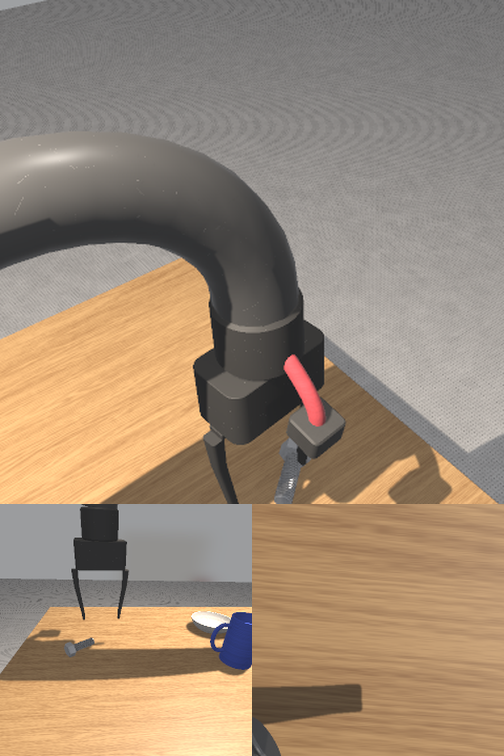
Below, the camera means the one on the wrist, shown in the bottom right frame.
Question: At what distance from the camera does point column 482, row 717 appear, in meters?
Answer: Point column 482, row 717 is at a depth of 0.213 m.

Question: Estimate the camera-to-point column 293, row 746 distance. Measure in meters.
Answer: From the lens, point column 293, row 746 is about 0.211 m away.

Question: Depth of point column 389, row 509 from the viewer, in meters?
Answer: Measured from the camera, point column 389, row 509 is 0.201 m away.

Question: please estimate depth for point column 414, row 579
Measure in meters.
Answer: Point column 414, row 579 has a depth from the camera of 0.205 m.

